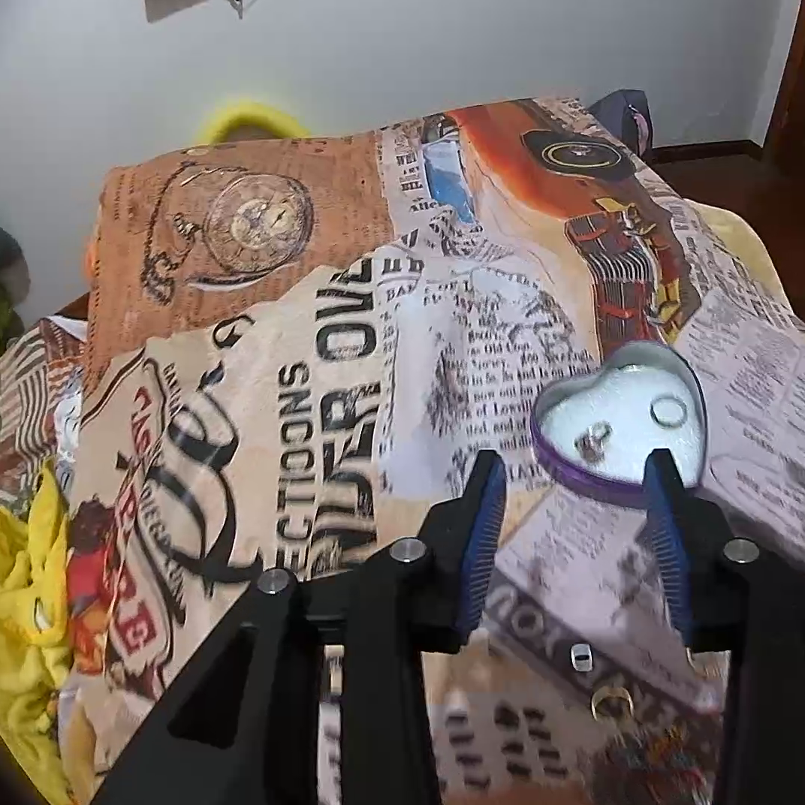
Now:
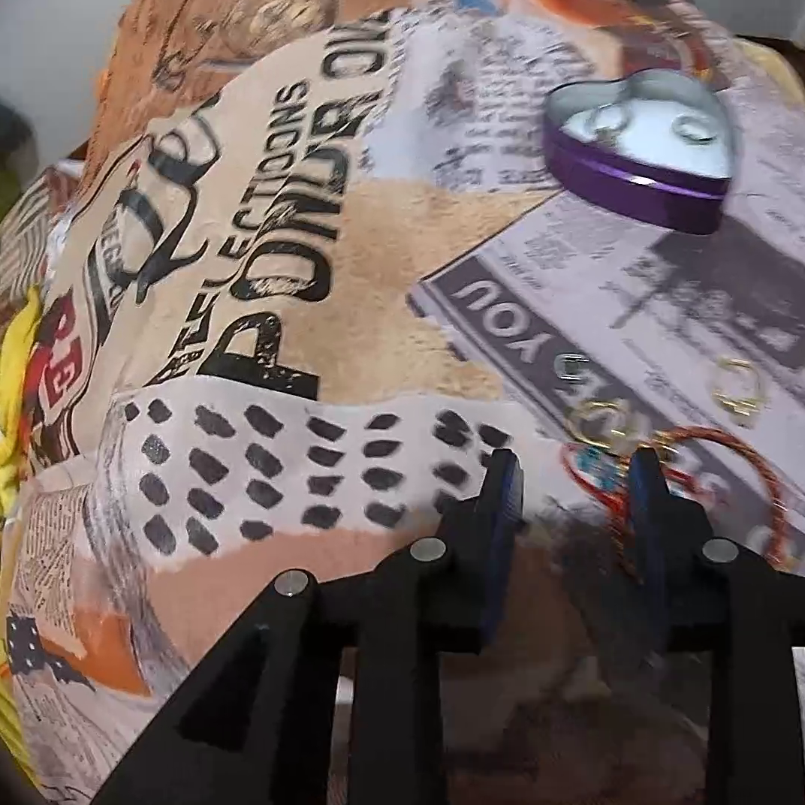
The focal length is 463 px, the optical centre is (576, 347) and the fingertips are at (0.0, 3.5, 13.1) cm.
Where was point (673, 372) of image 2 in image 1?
[664, 655]
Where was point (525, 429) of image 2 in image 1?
[557, 708]
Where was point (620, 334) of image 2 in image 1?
[618, 627]
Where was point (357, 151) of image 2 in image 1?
[376, 476]
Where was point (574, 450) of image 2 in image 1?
[593, 720]
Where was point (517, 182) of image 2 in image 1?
[517, 478]
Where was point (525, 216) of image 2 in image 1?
[529, 518]
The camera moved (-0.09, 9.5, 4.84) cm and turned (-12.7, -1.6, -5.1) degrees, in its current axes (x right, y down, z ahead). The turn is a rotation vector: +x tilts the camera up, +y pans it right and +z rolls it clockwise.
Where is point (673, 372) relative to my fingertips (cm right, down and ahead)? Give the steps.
In image 1: (664, 655)
Lens distortion: too large to triangulate
Depth by eye ≈ 16.2 cm
Right of the camera = (x − centre x) × depth / focal length = (673 − 576) × 16.2 / 463 = 3.4 cm
Down from the camera = (y − centre y) × depth / focal length = (372 − 347) × 16.2 / 463 = 0.9 cm
From the fingertips = (right, down, depth) − fingertips = (3.4, 0.9, 16.2) − (0.0, 3.5, 13.1) = (3.4, -2.6, 3.1) cm
Between the fingers? no
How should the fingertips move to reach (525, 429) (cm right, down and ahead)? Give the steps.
In image 1: (557, 708)
Lens distortion: too large to triangulate
Depth by eye ≈ 14.4 cm
Right of the camera = (x − centre x) × depth / focal length = (525 − 576) × 14.4 / 463 = -1.6 cm
Down from the camera = (y − centre y) × depth / focal length = (429 − 347) × 14.4 / 463 = 2.6 cm
From the fingertips = (right, down, depth) − fingertips = (-1.6, 2.6, 14.4) − (0.0, 3.5, 13.1) = (-1.6, -0.9, 1.3) cm
Between the fingers? no
